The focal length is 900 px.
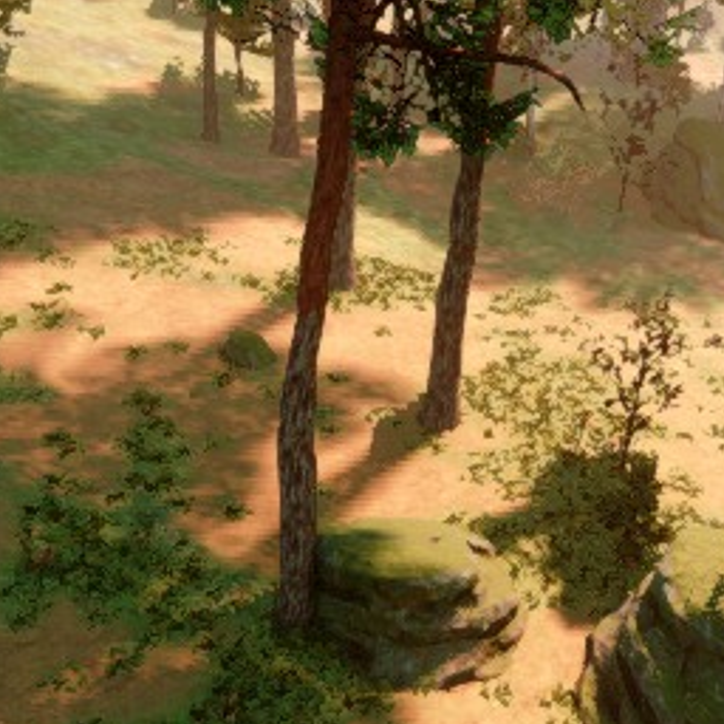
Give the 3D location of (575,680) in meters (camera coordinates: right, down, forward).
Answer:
(4.92, 7.40, 19.86)

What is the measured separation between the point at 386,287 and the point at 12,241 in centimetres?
1301

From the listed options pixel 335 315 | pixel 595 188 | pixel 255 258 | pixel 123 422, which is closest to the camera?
pixel 123 422

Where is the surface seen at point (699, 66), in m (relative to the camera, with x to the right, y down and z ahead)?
(28.03, -24.37, 73.68)

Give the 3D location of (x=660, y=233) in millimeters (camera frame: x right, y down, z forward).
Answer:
(16102, -6957, 47534)

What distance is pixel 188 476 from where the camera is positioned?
86.2 feet

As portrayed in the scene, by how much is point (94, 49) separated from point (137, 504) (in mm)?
38603

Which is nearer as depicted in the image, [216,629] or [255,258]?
[216,629]

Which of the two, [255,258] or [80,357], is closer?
[80,357]

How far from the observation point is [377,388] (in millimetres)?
31105

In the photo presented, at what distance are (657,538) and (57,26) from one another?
155 ft

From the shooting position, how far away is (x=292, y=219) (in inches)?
1650

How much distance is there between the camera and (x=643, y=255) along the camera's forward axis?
43.5 metres

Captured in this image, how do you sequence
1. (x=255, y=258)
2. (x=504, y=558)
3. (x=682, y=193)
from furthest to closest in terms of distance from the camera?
1. (x=682, y=193)
2. (x=255, y=258)
3. (x=504, y=558)

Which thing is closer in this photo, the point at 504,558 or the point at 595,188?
the point at 504,558

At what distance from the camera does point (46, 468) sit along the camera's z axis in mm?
25541

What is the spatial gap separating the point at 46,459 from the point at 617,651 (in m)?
15.6

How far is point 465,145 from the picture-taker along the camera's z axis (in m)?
19.5

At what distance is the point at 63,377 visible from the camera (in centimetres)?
2967

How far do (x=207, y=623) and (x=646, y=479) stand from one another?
1099 centimetres

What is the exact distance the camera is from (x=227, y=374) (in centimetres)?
3045

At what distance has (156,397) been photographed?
29.3 meters

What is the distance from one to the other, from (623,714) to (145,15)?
2379 inches
